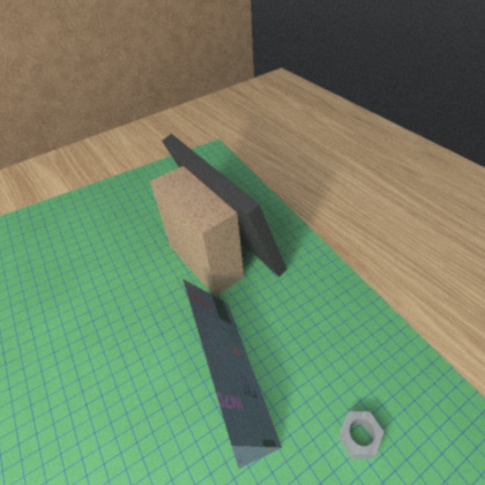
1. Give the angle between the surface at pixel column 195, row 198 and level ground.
0°.
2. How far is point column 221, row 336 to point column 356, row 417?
4 inches.
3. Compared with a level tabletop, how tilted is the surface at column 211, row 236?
89°.
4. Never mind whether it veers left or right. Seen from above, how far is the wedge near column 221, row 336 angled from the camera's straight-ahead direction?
15°.
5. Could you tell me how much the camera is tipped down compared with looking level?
49°.
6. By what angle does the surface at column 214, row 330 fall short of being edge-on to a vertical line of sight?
30°.
